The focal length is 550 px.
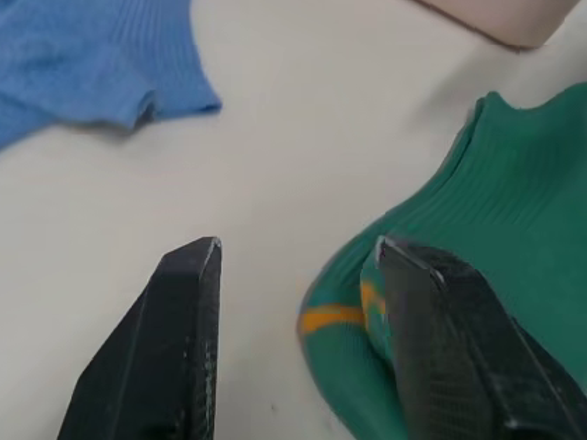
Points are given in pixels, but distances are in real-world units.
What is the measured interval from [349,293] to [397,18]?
0.244 metres

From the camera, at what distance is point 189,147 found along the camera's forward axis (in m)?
0.231

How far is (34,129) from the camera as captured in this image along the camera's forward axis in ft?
0.702

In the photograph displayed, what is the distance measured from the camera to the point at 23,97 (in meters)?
0.217

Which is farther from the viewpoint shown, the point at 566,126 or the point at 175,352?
the point at 566,126

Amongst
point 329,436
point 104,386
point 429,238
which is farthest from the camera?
point 429,238

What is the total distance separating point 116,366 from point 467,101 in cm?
28.7

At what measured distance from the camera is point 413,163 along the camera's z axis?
0.864ft

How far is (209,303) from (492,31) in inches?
13.97

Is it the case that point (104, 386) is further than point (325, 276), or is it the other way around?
point (325, 276)

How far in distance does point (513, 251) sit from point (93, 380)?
191mm

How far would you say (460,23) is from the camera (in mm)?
387

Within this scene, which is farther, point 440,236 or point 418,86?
point 418,86

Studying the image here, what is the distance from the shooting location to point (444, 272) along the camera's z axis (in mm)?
79

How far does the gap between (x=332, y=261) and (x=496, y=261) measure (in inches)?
2.51

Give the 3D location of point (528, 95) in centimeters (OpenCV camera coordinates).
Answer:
(13.7, -7.3, 33.7)

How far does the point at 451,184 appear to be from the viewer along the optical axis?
0.242m

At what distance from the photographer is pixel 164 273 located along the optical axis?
0.078m

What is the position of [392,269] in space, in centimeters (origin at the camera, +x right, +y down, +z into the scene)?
(1.6, 0.8, 9.3)

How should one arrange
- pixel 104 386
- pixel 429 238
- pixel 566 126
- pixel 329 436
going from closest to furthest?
pixel 104 386, pixel 329 436, pixel 429 238, pixel 566 126

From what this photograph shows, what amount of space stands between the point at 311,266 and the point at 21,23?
17.3 cm

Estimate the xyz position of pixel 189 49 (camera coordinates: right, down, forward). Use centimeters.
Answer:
(-5.2, -8.5, 27.3)

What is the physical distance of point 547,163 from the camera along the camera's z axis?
27.1 centimetres
